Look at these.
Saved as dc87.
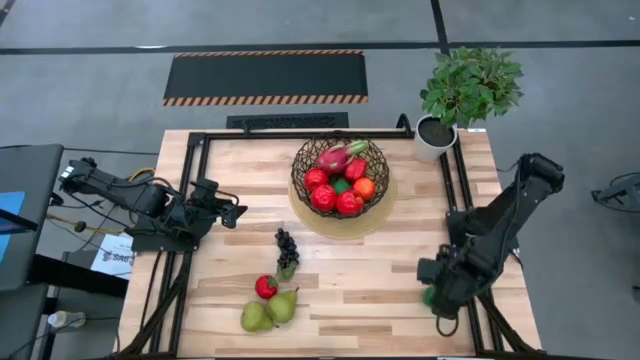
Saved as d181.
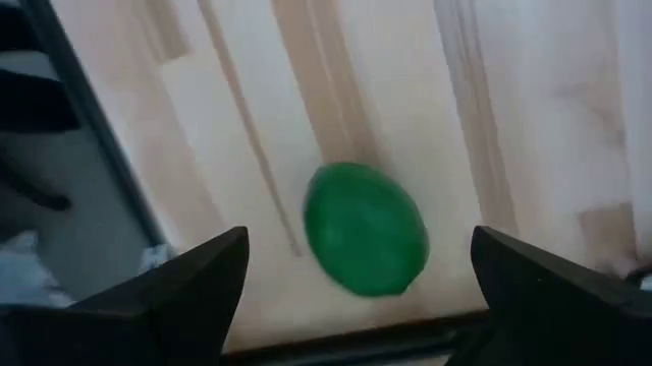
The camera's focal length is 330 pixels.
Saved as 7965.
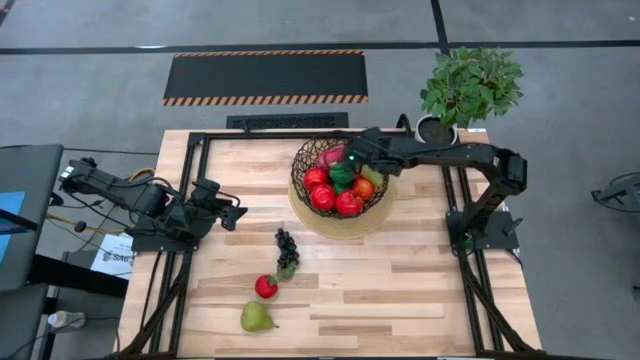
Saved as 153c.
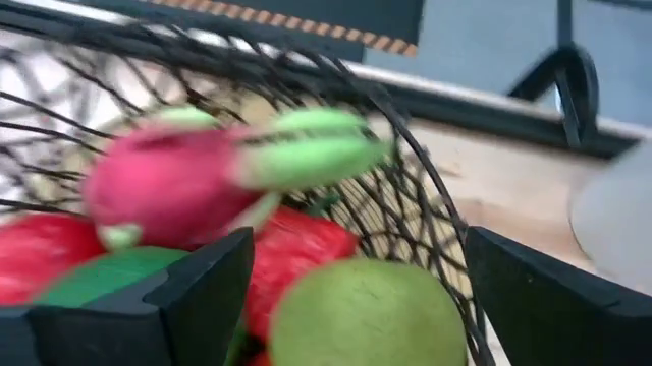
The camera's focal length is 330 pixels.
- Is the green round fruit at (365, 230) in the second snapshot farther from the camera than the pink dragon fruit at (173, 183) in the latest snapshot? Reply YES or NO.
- YES.
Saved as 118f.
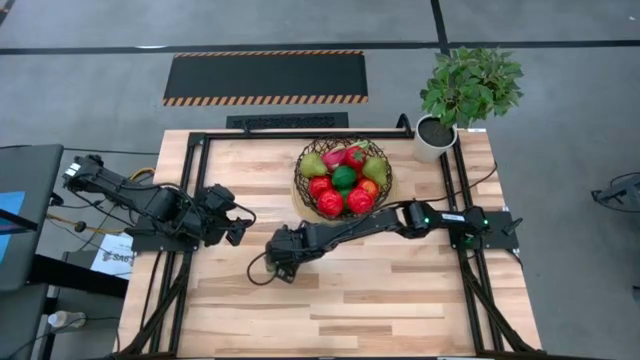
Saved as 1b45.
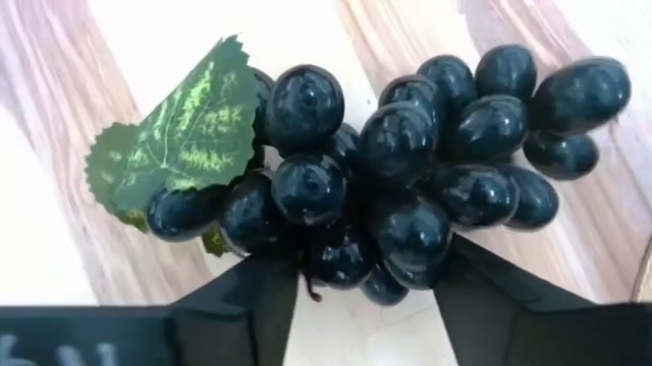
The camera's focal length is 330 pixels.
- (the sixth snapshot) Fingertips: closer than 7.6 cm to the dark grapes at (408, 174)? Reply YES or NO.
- YES.
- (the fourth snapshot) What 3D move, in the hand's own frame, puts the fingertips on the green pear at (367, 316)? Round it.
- Right by 0 cm, down by 4 cm and forward by 0 cm.
